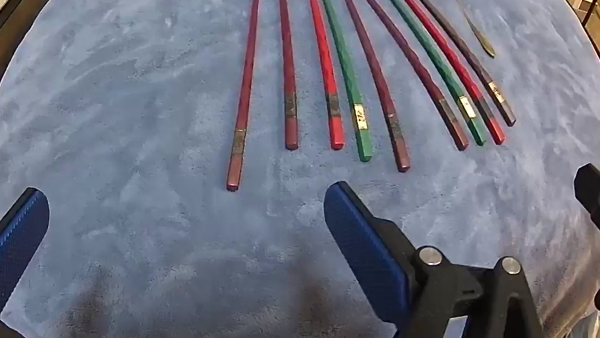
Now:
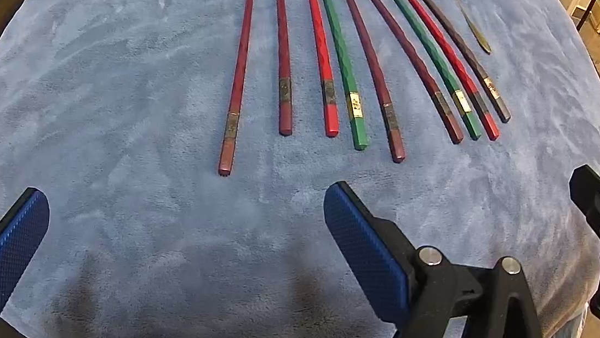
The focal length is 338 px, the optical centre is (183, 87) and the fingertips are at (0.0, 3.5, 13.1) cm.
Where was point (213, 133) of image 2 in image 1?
[220, 149]
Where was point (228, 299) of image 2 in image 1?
[238, 310]
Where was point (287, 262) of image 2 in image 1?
[295, 273]
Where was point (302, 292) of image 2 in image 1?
[309, 302]
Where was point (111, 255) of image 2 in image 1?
[123, 270]
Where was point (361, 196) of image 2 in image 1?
[365, 201]
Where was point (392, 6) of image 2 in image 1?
[395, 15]
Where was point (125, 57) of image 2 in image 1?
[133, 77]
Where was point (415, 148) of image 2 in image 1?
[420, 157]
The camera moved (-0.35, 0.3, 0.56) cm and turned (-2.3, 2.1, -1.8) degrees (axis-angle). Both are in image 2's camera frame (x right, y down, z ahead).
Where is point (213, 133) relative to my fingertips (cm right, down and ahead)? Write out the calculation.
In image 1: (220, 149)
Lens distortion: small
Corrected for the turn = (220, 149) rotated by (2.3, -2.1, 1.8) degrees = (206, 136)
Disparity in x = 206 - 213 = -7 px, too small to triangulate
Estimated depth ~ 20.8 cm
Right of the camera = (x - centre x) * depth / focal length = (213 - 183) * 20.8 / 338 = 1.8 cm
Down from the camera = (y - centre y) * depth / focal length = (133 - 87) * 20.8 / 338 = 2.8 cm
From the fingertips = (right, down, depth) - fingertips = (1.8, 2.8, 20.8) - (0.0, 3.5, 13.1) = (1.8, -0.7, 7.7) cm
Would closing now pinch that exact spot? no
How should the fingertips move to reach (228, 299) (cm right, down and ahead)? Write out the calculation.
In image 1: (238, 310)
Lens distortion: too large to triangulate
Estimated depth ~ 14.7 cm
Right of the camera ~ 2.3 cm
Down from the camera ~ 10.8 cm
From the fingertips = (right, down, depth) - fingertips = (2.3, 10.8, 14.7) - (0.0, 3.5, 13.1) = (2.3, 7.3, 1.6) cm
Would closing now pinch that exact spot? no
